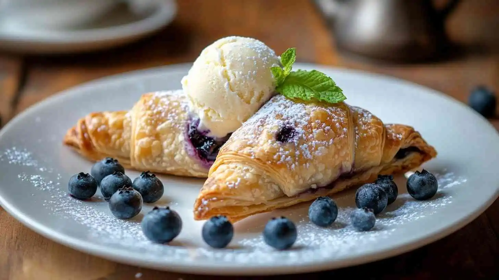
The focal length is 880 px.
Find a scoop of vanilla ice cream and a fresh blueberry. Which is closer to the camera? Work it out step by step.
Scoop of vanilla ice cream: pixel (229, 83), depth ≈ 41.7 cm
Fresh blueberry: pixel (161, 225), depth ≈ 35.7 cm
Compare the depths: 35.7 < 41.7
Closer: fresh blueberry
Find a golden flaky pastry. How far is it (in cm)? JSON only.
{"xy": [304, 157], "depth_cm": 39.4}
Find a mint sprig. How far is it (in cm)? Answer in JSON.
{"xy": [304, 82], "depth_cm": 41.9}
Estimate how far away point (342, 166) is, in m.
0.403
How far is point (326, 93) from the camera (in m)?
0.413
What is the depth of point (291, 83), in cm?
42.0
